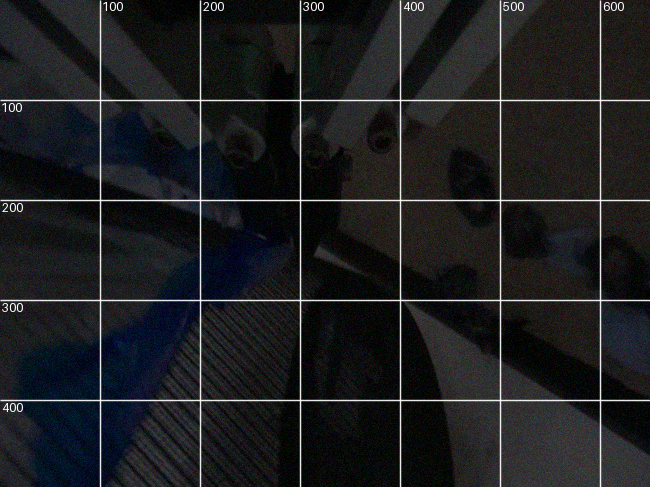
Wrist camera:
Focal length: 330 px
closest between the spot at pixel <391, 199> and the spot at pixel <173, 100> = the spot at pixel <173, 100>
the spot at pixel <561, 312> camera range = 39.8 centimetres
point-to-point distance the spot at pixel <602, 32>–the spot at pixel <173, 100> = 36.1 centimetres
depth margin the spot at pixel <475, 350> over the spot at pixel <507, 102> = 9.4 centimetres
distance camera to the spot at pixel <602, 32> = 28.1 centimetres
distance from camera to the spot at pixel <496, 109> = 37.1 centimetres
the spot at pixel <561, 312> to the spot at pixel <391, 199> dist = 26.5 centimetres
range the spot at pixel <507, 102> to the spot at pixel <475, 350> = 24.7 centimetres
